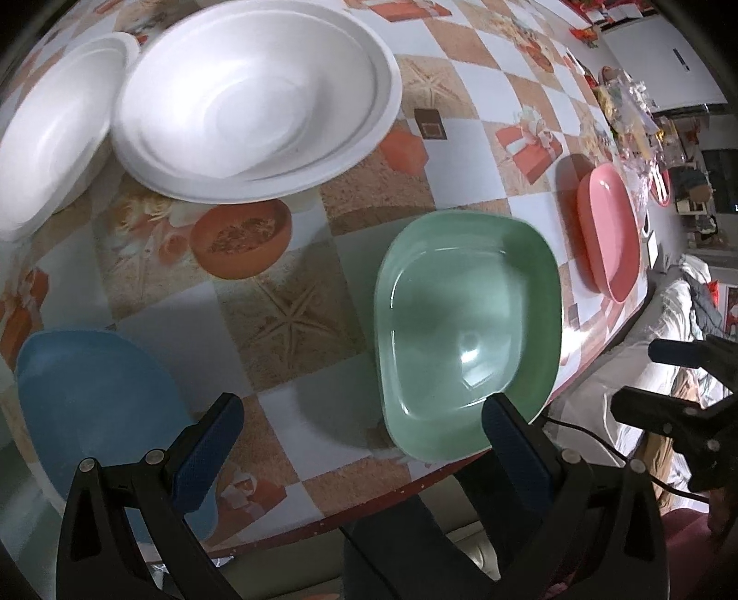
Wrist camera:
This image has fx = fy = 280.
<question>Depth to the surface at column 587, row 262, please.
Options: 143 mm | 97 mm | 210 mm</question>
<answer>210 mm</answer>
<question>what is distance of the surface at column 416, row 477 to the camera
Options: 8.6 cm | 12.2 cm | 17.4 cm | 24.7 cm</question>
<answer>17.4 cm</answer>
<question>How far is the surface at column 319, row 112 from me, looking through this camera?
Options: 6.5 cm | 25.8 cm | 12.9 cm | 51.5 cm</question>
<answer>12.9 cm</answer>
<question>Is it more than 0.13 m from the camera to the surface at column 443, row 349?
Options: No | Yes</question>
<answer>Yes</answer>
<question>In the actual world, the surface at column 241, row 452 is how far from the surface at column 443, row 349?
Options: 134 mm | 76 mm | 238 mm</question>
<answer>134 mm</answer>
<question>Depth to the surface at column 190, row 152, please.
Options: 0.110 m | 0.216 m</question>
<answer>0.110 m</answer>
